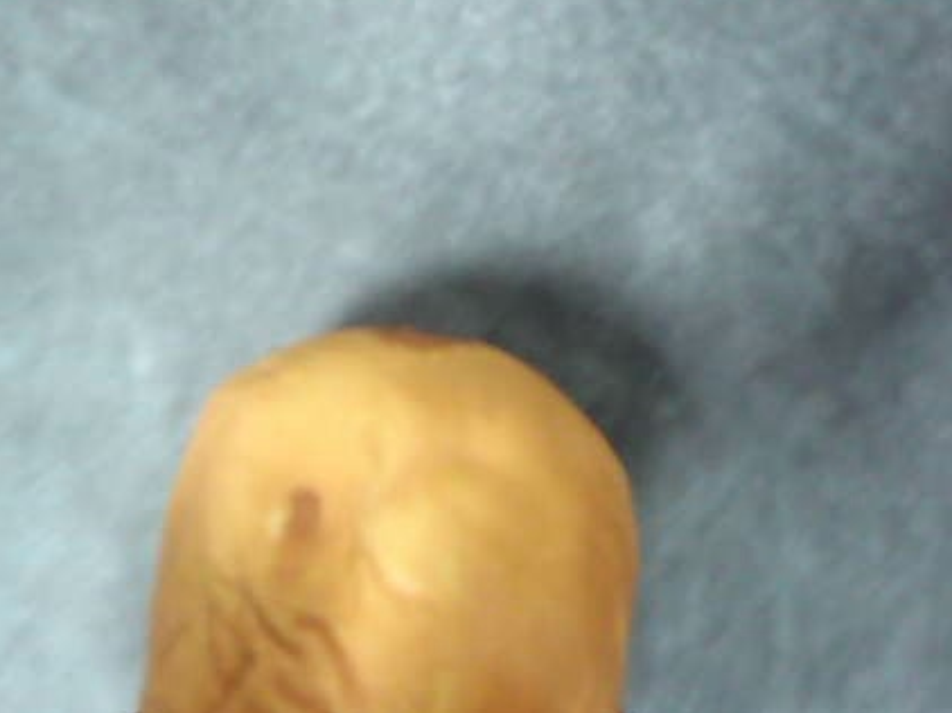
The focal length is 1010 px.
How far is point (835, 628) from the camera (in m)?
0.12
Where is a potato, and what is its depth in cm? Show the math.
Position in the image: (400, 562)
Opposite edges: (150, 658), (619, 709)
Size in pixels = sqrt((619 - 150)^2 + (709 - 658)^2) = 472 px
True size ≈ 3.9 cm
Distance from the camera = focal length * true size / size in pixels = 1010 * 3.9 / 472 = 8.3 cm
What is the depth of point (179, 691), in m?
0.08
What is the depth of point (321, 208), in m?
0.12
